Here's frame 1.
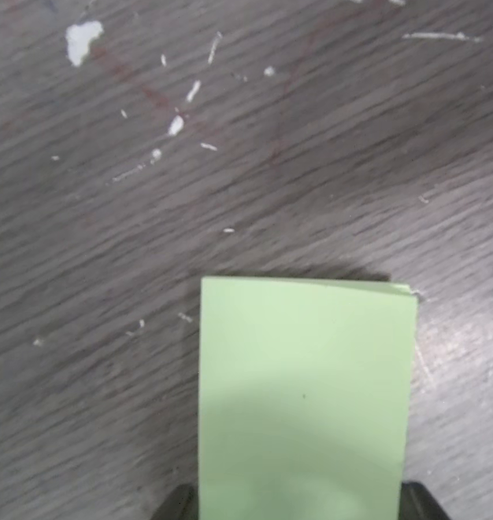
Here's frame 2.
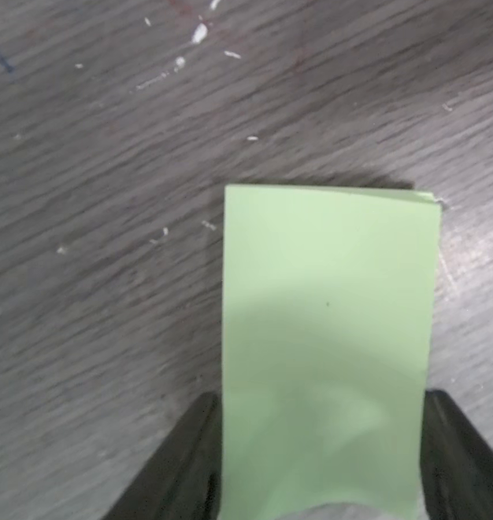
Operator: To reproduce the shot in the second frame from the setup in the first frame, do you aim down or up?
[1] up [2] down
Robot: 2
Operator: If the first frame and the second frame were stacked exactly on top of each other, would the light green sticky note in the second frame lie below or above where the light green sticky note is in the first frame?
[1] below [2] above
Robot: 2
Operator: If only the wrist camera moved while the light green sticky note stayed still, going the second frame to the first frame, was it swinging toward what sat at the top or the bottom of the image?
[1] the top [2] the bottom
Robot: 1
